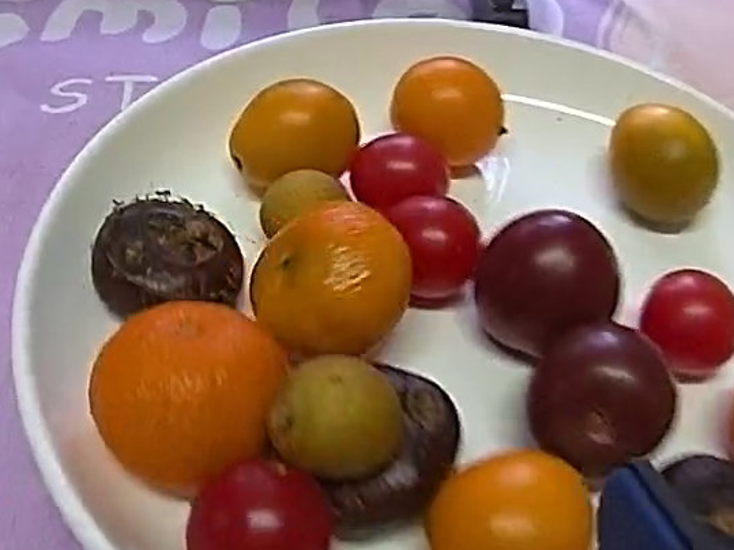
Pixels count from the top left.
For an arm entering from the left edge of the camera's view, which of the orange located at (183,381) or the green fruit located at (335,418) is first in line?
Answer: the orange
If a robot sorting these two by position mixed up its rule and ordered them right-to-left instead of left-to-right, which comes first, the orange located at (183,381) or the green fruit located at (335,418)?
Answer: the green fruit
